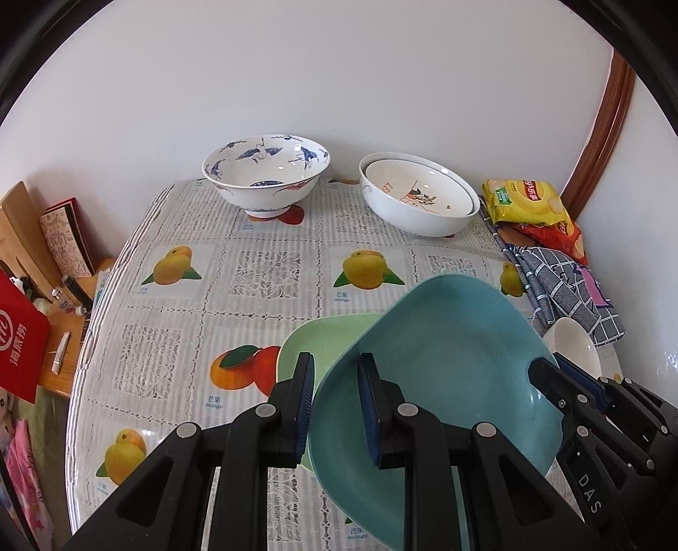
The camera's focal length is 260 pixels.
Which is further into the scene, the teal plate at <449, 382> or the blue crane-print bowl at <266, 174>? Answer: The blue crane-print bowl
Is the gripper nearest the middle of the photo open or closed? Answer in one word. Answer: Open
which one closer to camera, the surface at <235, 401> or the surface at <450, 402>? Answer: The surface at <450, 402>
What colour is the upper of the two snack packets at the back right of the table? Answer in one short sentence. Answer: The upper snack packet is yellow.
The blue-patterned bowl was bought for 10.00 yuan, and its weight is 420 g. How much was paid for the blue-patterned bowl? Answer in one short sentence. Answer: The blue-patterned bowl cost 10.00 yuan.
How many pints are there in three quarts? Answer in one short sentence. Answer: There are six pints in three quarts.
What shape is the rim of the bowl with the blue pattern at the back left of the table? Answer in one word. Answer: Round
